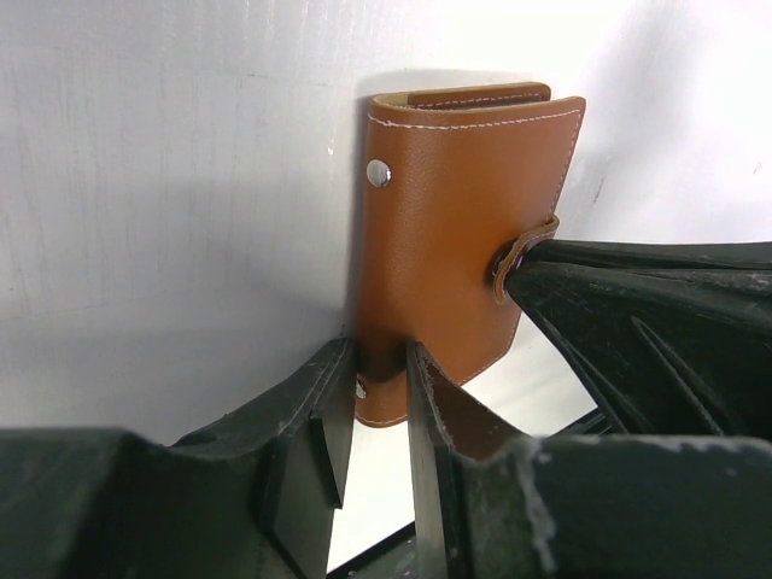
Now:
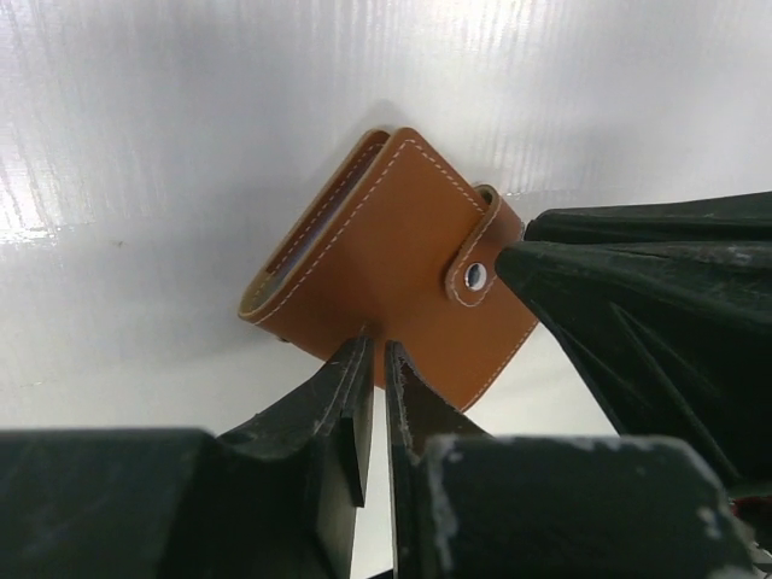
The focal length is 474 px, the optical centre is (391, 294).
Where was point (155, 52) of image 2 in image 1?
out of view
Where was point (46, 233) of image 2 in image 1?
out of view
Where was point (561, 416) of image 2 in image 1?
[500, 387]
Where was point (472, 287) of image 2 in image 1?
moved
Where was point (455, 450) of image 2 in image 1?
on the gripper
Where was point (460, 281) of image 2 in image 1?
moved
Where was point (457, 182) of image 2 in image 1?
moved
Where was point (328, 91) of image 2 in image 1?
out of view
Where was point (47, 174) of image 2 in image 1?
out of view
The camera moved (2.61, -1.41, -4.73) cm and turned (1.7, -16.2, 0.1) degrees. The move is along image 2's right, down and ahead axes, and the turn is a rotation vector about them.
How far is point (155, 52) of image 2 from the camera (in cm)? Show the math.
Same point in image 1: out of view, so can't triangulate
Estimated depth ≈ 11.2 cm
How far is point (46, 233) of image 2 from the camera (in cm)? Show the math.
Same point in image 1: out of view, so can't triangulate
Estimated depth ≈ 12.0 cm
